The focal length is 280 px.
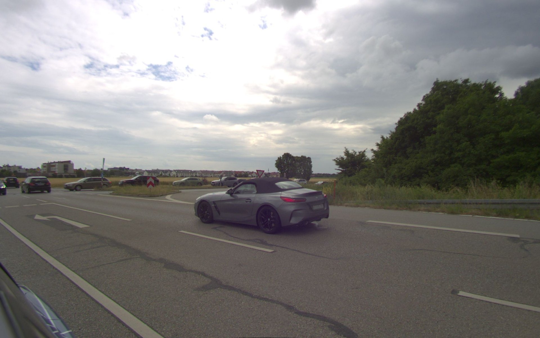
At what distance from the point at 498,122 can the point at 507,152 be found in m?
1.95

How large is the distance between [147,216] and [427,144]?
21.4 metres

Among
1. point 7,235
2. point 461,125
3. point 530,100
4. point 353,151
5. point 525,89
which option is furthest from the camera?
point 353,151

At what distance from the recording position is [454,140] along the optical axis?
763 inches

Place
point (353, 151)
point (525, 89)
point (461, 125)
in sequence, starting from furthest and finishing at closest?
point (353, 151) → point (525, 89) → point (461, 125)

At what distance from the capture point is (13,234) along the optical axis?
297 inches

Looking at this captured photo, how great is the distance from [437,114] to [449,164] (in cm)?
502

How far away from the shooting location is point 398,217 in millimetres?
8745

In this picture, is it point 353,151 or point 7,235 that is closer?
point 7,235

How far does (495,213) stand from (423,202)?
2.33 metres

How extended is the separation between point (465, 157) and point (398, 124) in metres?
8.97

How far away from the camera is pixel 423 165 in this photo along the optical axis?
2055 centimetres

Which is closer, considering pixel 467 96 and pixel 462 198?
pixel 462 198

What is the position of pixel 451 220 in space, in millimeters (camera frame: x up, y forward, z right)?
(-1462, 7977, 5279)

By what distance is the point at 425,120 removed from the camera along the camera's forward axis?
74.7ft

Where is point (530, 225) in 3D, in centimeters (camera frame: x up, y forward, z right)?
(-142, 718, 677)

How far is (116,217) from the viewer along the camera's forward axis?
1042 centimetres

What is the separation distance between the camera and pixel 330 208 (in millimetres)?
5734

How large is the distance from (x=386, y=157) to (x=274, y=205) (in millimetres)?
22816

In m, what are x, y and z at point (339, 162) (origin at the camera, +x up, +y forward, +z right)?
(0.80, 43.68, 11.55)

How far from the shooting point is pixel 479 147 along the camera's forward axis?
1741 centimetres

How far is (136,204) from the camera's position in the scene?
14935mm

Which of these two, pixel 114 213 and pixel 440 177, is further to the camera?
pixel 440 177
